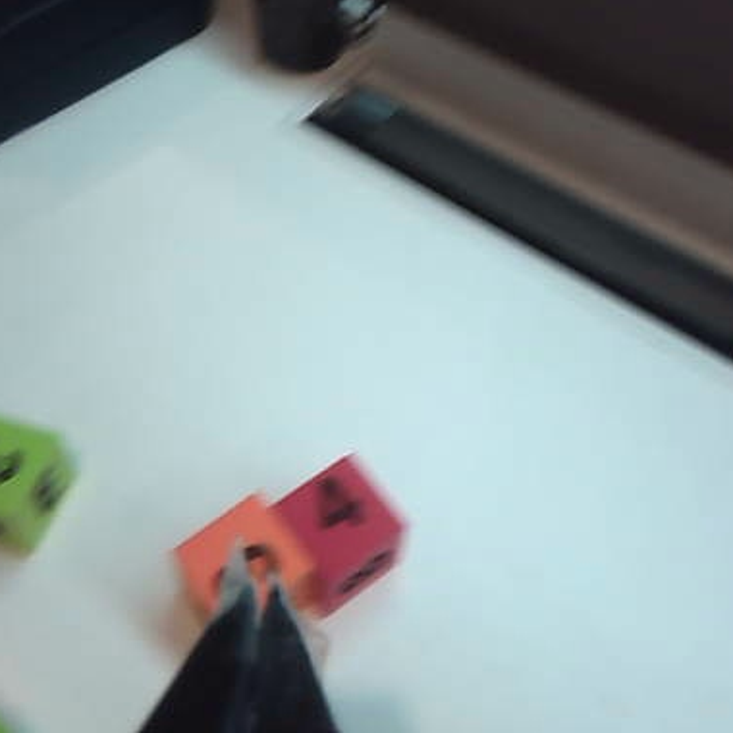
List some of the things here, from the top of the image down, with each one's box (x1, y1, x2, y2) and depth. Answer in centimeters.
1. red cube: [274, 455, 405, 613]; 44.2 cm
2. orange cube: [176, 494, 314, 613]; 43.8 cm

